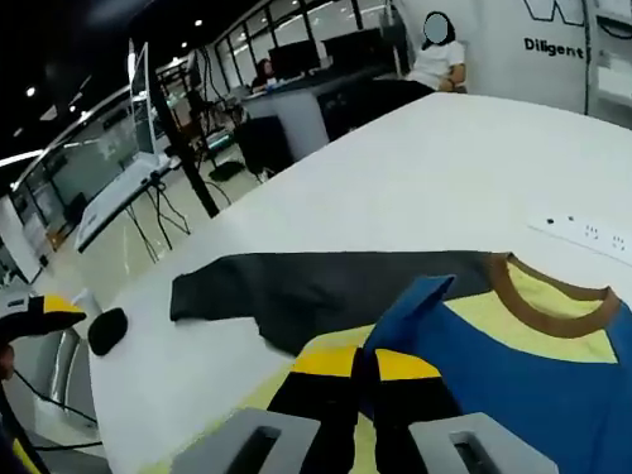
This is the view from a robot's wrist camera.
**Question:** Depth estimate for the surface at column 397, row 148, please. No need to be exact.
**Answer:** 19 in

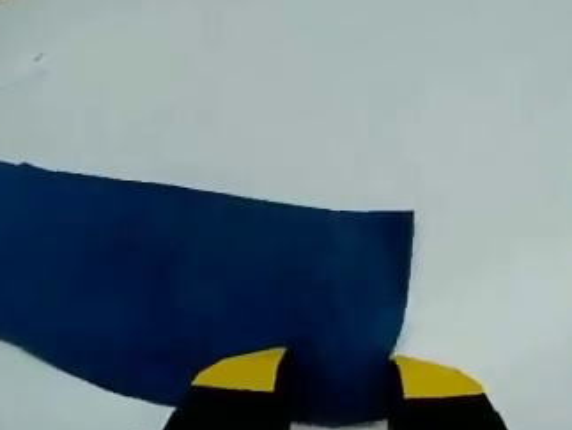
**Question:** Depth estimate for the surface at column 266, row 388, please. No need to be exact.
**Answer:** 3 in

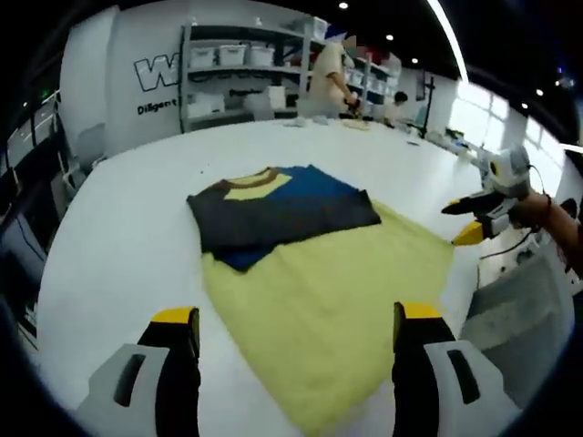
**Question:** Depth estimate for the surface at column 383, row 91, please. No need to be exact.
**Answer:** 127 in

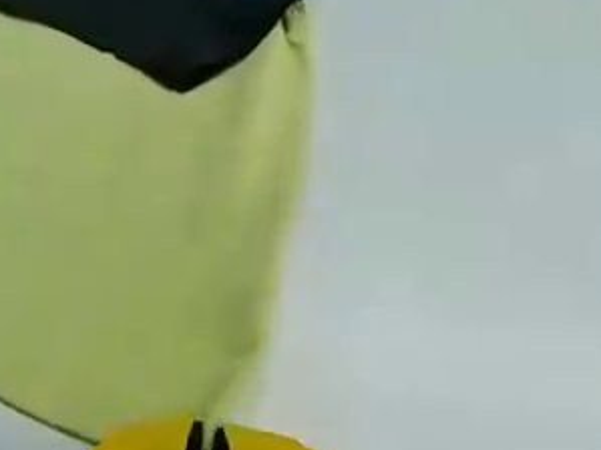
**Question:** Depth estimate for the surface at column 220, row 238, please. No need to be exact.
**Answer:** 6 in

